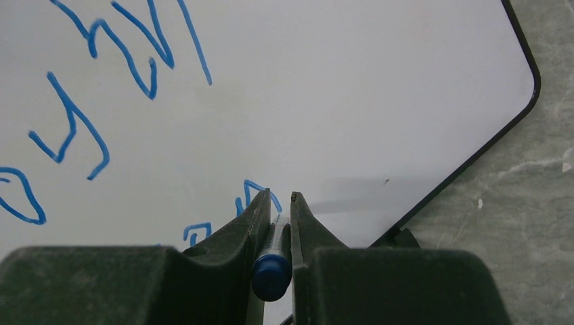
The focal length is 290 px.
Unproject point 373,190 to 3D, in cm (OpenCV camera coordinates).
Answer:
(6.1, 2.2, 22.1)

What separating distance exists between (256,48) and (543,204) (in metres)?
0.252

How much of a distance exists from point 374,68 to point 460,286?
0.625 ft

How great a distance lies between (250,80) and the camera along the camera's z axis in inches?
7.27

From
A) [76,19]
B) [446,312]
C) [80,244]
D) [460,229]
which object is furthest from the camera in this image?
[460,229]

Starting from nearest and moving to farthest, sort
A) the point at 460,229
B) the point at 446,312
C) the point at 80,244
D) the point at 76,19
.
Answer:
the point at 446,312 → the point at 76,19 → the point at 80,244 → the point at 460,229

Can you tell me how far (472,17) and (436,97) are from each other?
6.2 cm

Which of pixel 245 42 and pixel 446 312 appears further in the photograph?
pixel 245 42

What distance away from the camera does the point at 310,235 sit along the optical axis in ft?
0.296

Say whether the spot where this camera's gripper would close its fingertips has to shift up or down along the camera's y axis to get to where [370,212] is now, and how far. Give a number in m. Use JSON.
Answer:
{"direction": "down", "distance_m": 0.020}

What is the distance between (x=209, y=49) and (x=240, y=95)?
3.2 cm

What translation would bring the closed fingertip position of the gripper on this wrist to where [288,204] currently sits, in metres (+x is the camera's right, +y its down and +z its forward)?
(0.003, 0.012, 0.059)

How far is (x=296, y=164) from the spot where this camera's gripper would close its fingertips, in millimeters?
57

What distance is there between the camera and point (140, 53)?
168mm

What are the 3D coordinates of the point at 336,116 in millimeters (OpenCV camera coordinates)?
(30, -30, 202)

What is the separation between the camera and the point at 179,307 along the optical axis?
0.040 meters

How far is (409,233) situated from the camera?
0.218 m

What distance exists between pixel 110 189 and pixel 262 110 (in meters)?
0.106

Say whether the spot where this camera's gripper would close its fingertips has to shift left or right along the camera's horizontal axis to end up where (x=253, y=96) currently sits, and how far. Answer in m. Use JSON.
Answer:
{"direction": "left", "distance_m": 0.019}

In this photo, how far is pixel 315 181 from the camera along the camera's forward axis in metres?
0.209

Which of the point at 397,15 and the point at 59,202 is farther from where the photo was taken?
the point at 397,15

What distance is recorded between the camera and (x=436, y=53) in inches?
8.25

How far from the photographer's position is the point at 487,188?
9.74 inches

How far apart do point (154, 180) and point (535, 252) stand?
28.2cm

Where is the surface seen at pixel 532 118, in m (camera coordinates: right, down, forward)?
(0.214, -0.038, 0.259)

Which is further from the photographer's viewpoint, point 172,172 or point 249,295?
point 172,172

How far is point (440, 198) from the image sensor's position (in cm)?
25.4
